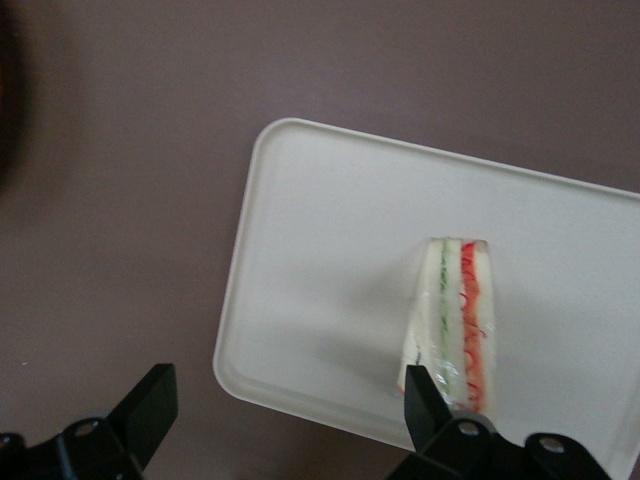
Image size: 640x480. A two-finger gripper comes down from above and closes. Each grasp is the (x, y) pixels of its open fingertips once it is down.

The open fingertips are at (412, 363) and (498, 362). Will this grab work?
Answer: Yes

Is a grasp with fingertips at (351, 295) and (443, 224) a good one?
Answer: No

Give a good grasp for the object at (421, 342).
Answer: [[412, 374], [511, 296]]

